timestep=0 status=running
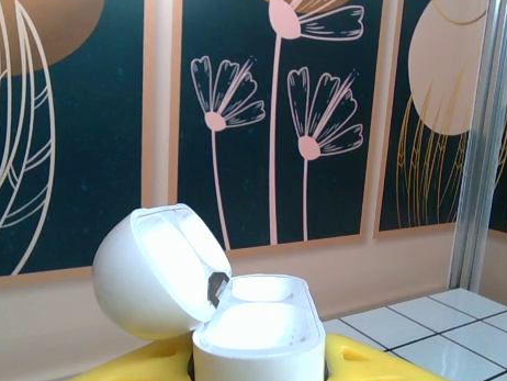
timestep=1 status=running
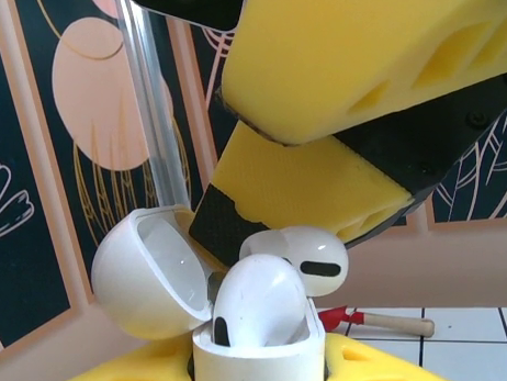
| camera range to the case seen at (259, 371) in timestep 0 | 6.1 cm |
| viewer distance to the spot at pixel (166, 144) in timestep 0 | 50.1 cm |
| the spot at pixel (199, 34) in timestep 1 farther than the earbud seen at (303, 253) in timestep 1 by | 65.6 cm |
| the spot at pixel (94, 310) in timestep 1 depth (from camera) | 63.3 cm |
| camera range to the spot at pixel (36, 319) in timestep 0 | 46.0 cm |
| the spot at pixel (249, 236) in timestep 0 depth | 58.3 cm |
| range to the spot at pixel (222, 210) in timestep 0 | 55.4 cm |
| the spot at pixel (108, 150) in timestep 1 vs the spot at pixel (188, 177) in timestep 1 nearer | the spot at pixel (108, 150) in timestep 1 |
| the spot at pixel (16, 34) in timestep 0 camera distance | 40.9 cm |
